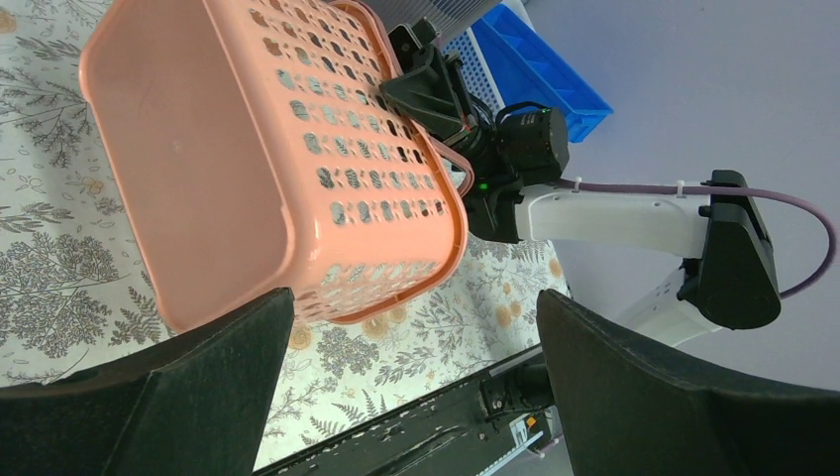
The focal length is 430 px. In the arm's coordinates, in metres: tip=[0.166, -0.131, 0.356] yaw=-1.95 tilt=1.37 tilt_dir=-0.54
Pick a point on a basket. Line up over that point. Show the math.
Basket: at (287, 190)
Spot straight below the gripper: (190, 385)
Gap right in the picture ~ -0.024 m, ignoring height (the point only appears right of the landing spot because of the viewpoint)
Gap up in the picture ~ 0.074 m
Picture right, in the arm's axes = (cos(yaw), sin(yaw)) = (cos(-1.95), sin(-1.95)) = (-0.370, -0.929)
Picture up, in the arm's axes = (-sin(yaw), cos(yaw)) = (0.929, -0.370)
Move = gap right * picture right + gap up * picture up = -0.024 * (-0.370, -0.929) + 0.074 * (0.929, -0.370) = (0.078, -0.005) m
Target = tip + move = (0.166, -0.131) + (0.078, -0.005) = (0.244, -0.136) m
Length of the move = sqrt(0.078**2 + (-0.005)**2) = 0.078 m
Already lined up (within 0.02 m)? 0.078 >= 0.02, so no
